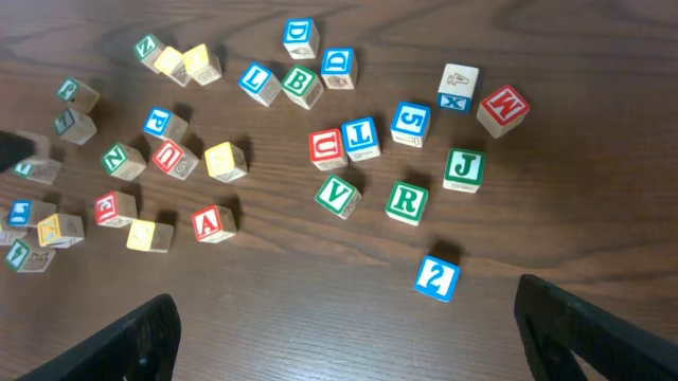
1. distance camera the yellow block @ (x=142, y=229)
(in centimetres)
It's roughly 36.1 cm from the lens.
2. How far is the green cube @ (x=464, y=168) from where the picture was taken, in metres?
It's roughly 0.293 m from the lens.
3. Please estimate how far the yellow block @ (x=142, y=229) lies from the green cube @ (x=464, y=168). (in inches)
Close to 12.9 in.
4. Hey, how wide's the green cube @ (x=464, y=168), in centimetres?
It measures about 3.0 cm.
